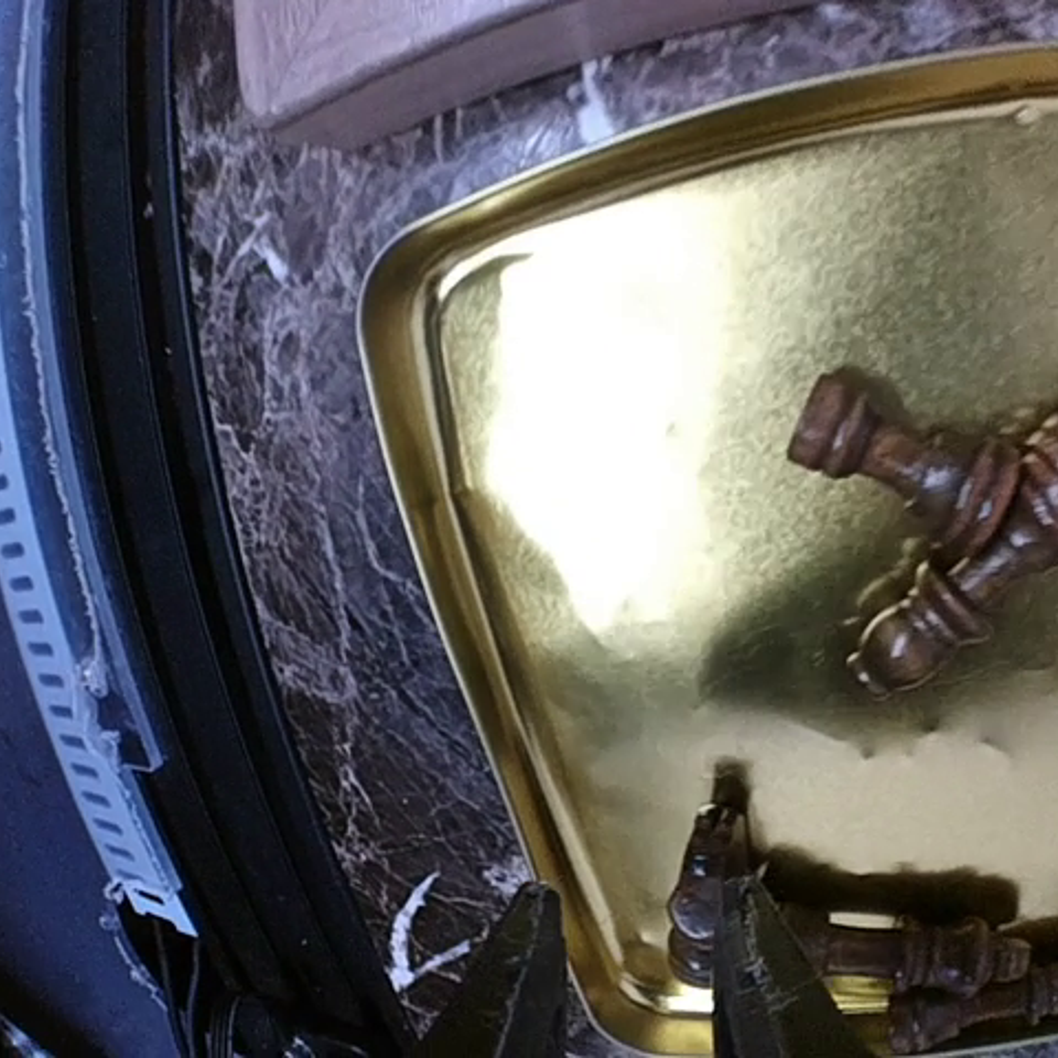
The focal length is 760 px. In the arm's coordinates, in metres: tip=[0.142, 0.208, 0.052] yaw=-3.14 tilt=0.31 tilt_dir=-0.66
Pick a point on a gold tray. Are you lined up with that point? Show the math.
Gold tray: at (600, 340)
Going straight down, the gripper lands at: (696, 763)
Error right in the image ≈ -0.016 m
Error up in the image ≈ 0.074 m
Image right, in the arm's axes = (cos(yaw), sin(yaw)) = (cos(-3.14), sin(-3.14)) = (-1.000, -0.002)
Image up, in the arm's axes = (-sin(yaw), cos(yaw)) = (0.002, -1.000)
Move = error right × image right + error up × image up = -0.016 × (-1.000, -0.002) + 0.074 × (0.002, -1.000) = (0.016, -0.074) m
Target = tip + move = (0.142, 0.208) + (0.016, -0.074) = (0.158, 0.134) m
Length of the move = √(0.016² + (-0.074)²) = 0.076 m
Lined up (within 0.02 m)? 0.076 ≥ 0.02, so no
